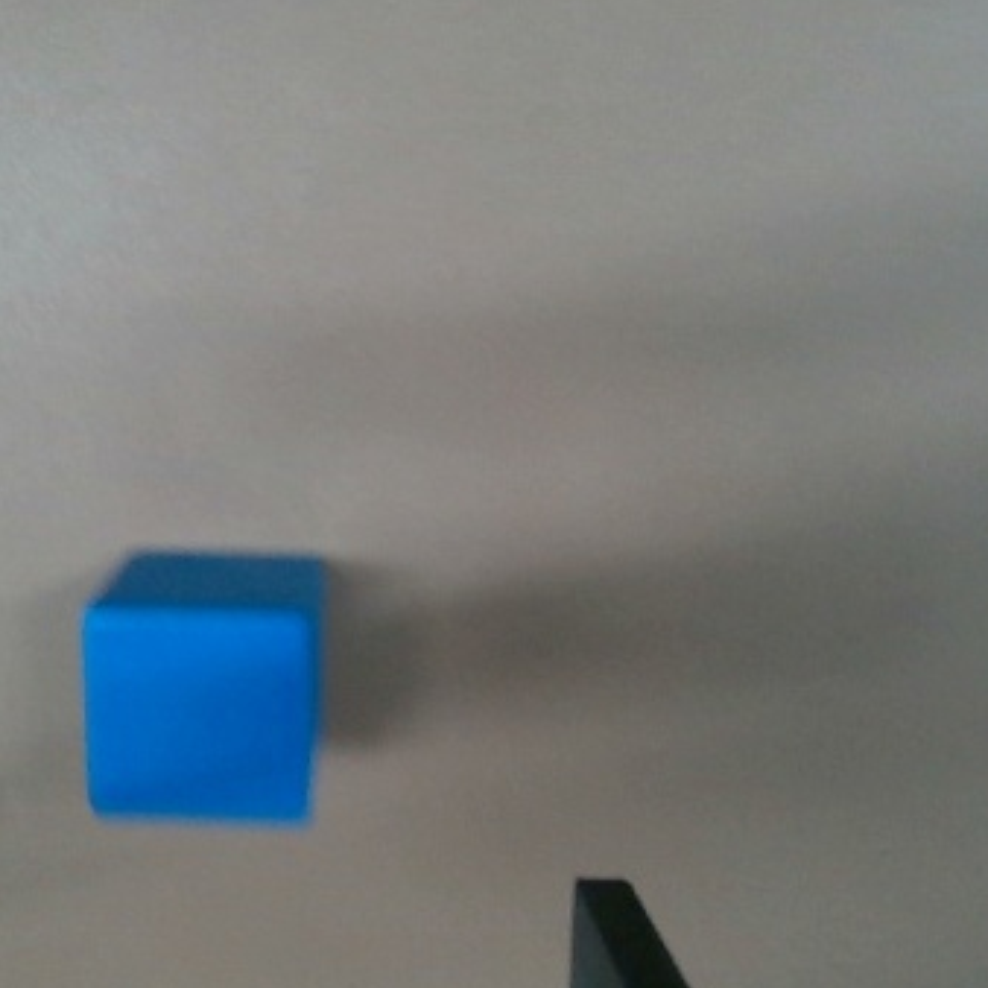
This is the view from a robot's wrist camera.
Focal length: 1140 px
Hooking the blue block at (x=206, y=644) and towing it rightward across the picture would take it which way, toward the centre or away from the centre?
Toward the centre.
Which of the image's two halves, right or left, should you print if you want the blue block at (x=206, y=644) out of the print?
Right.
